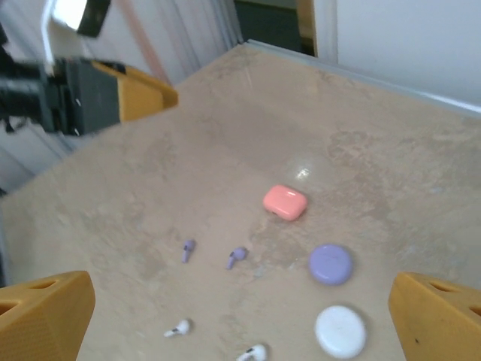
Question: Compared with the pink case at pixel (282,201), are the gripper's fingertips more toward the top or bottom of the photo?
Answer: Bottom.

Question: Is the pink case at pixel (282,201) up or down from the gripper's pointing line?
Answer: Down.

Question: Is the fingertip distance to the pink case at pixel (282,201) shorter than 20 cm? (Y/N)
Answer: N.

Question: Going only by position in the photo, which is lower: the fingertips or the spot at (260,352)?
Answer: The spot at (260,352).

